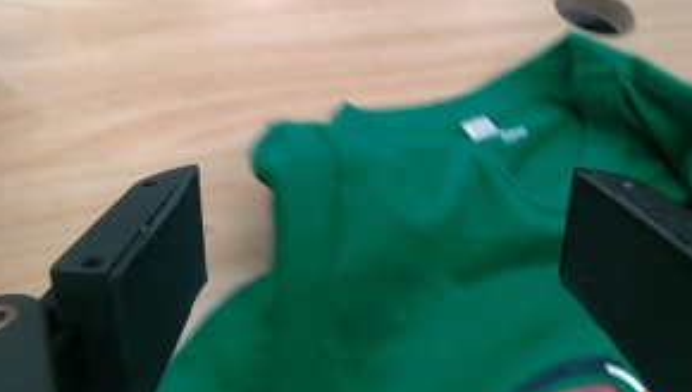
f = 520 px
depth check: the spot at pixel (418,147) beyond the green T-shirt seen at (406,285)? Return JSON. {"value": true}
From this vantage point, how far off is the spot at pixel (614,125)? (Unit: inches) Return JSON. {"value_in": 10}
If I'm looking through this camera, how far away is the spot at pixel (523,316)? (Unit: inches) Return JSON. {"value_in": 8}
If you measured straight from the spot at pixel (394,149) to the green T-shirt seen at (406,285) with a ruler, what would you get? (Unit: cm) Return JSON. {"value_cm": 6}
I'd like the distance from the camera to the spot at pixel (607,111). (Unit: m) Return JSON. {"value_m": 0.25}
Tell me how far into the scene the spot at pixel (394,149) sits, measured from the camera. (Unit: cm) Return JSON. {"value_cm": 22}
